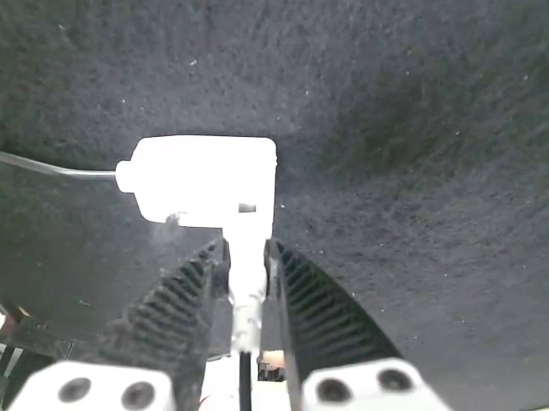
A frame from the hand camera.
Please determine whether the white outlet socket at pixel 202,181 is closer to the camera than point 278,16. no
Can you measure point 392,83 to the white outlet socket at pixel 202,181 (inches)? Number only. 2.7
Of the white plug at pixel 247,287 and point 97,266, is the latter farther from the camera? yes
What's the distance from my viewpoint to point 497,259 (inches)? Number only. 6.8
